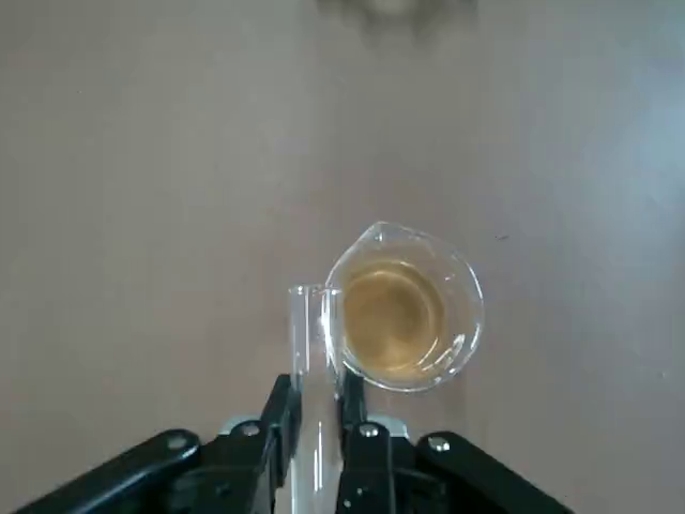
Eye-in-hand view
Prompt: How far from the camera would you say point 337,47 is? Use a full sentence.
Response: The image puts point 337,47 at a depth of 34.3 centimeters.

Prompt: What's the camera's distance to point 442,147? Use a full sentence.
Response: Point 442,147 sits 32.7 centimeters from the camera.

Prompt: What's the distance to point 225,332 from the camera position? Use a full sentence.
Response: From where the picture was taken, point 225,332 is about 28.8 centimeters away.

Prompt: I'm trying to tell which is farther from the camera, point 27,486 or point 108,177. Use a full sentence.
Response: Seen from the camera, of point 27,486 and point 108,177 the further one is point 108,177.

